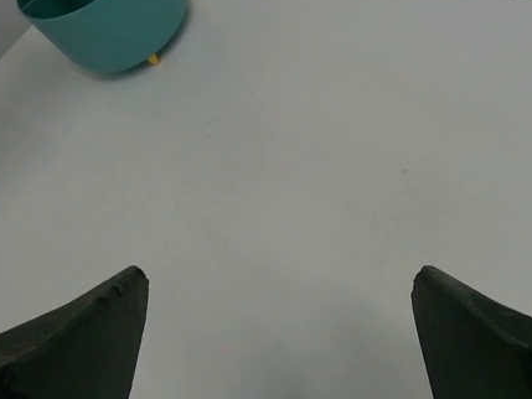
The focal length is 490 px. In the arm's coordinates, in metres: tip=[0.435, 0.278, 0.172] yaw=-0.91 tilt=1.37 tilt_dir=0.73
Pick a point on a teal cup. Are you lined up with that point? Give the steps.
Teal cup: at (110, 15)
Where the gripper would land if lowered straight down: (377, 381)
Gap right in the image ≈ -0.192 m
Gap up in the image ≈ 0.306 m
Image right, in the arm's axes = (cos(yaw), sin(yaw)) = (cos(-0.91), sin(-0.91)) = (0.614, -0.790)
Image up, in the arm's axes = (-sin(yaw), cos(yaw)) = (0.790, 0.614)
Move = gap right · image right + gap up · image up = -0.192 · (0.614, -0.790) + 0.306 · (0.790, 0.614) = (0.124, 0.340) m
Target = tip + move = (0.435, 0.278) + (0.124, 0.340) = (0.559, 0.618) m
Distance to move = √(0.124² + 0.340²) = 0.362 m
Lined up (within 0.02 m)? 0.362 ≥ 0.02, so no
